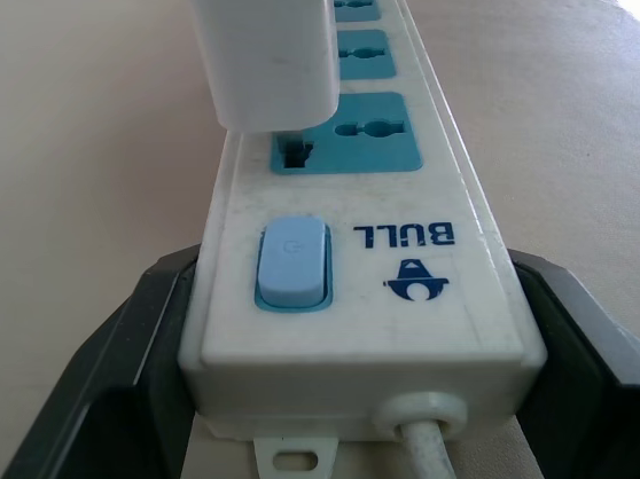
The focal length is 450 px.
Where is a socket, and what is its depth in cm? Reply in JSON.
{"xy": [343, 133], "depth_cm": 10.9}
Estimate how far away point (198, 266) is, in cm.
8.1
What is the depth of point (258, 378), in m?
0.07
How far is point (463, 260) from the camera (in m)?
0.08
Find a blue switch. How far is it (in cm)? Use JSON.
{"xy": [293, 262], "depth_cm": 7.5}
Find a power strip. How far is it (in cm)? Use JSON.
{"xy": [345, 234], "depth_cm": 8.3}
